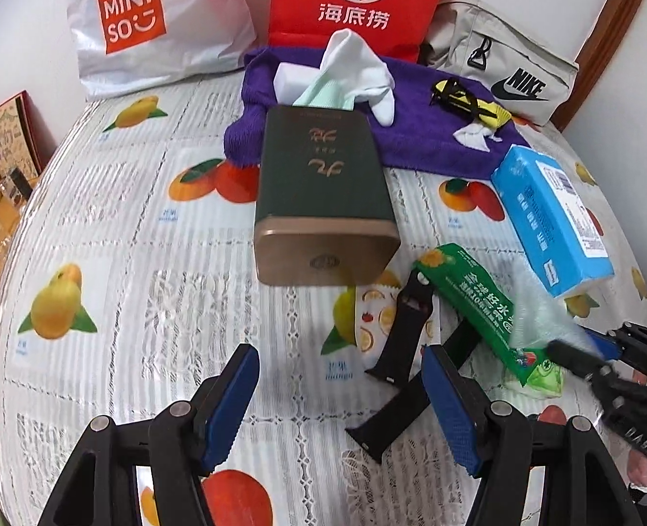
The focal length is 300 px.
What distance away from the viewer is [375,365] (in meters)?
0.175

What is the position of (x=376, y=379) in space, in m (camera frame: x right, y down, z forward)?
(0.033, 0.073, 0.174)

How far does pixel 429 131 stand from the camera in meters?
0.312

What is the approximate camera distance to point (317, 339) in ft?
0.600

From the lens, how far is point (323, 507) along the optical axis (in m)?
0.130

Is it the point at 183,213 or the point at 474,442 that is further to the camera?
the point at 183,213

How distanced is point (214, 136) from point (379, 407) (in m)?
0.273

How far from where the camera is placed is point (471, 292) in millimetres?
196

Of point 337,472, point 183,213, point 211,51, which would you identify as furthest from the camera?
point 211,51

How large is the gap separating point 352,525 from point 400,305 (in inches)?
5.95

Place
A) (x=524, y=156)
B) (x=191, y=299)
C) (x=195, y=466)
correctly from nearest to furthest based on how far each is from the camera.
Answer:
1. (x=195, y=466)
2. (x=191, y=299)
3. (x=524, y=156)

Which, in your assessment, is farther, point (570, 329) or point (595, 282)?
point (595, 282)

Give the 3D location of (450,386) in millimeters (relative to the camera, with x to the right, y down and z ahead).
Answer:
(41, 40, 85)

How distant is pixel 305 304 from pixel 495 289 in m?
0.140

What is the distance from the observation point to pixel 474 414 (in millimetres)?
69

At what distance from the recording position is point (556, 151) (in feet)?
1.320

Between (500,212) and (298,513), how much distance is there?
1.046 ft

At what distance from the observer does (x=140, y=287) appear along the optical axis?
179 millimetres

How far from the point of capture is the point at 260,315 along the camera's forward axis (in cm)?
18.5

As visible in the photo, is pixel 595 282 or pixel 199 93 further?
pixel 199 93

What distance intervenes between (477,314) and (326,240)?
0.392 ft

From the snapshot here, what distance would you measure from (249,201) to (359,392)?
16.2 centimetres

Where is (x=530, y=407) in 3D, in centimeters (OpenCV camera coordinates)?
(16.3, 11.5, 17.4)
